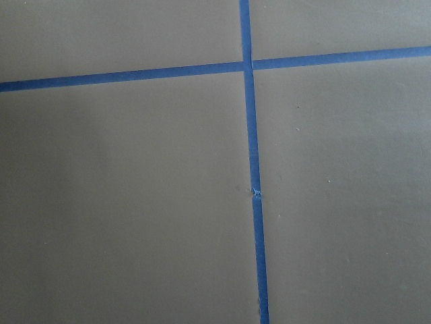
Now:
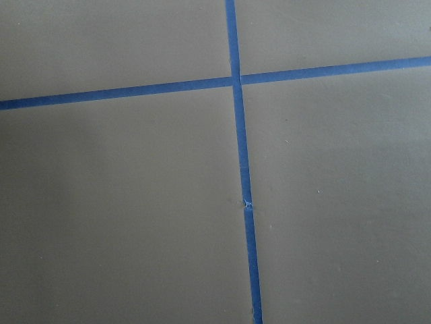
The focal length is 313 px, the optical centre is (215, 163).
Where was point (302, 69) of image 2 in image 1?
[316, 55]
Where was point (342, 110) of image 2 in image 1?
[355, 98]
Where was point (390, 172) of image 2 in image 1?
[402, 163]
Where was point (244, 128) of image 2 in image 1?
[255, 115]
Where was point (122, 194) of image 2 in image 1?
[128, 181]
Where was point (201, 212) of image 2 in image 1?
[209, 201]
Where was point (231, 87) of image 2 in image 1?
[242, 72]
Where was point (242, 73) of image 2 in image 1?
[253, 58]
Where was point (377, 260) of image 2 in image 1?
[386, 252]
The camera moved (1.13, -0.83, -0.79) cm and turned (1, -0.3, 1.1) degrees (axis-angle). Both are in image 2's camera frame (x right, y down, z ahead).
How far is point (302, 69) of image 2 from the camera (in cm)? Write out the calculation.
In image 1: (316, 55)
Lens distortion: small
Without the rotation = (316, 55) rotated by (-1, 0.3, -1.1) degrees = (315, 59)
Parallax in x = 315 - 302 = 13 px
Pixels from centre = 315 - 215 = 100 px
Depth = (focal length · move right - pixels from centre · move ahead) / parallax = (313 · 1.13 - 100 · (-0.79)) / 13 = (353.69 - (-79)) / 13 = 432.69 / 13 = 33.3 cm
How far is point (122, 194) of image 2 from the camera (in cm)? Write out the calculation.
In image 1: (128, 181)
Lens distortion: small
Without the rotation = (128, 181) rotated by (-1, 0.3, -1.1) degrees = (130, 188)
Parallax in x = 130 - 122 = 8 px, too small to triangulate
Estimated depth ≈ 35.0 cm
